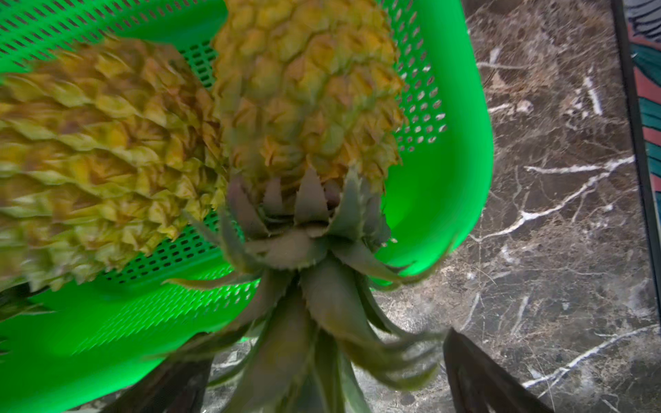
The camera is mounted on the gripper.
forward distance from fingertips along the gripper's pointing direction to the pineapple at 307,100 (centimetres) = 4.2
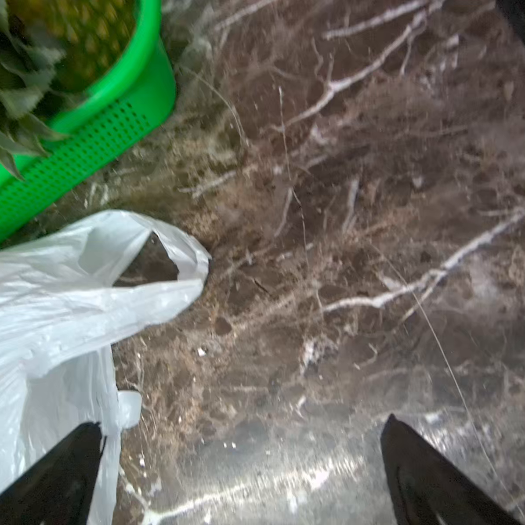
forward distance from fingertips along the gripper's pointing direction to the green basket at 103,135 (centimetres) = 22.1
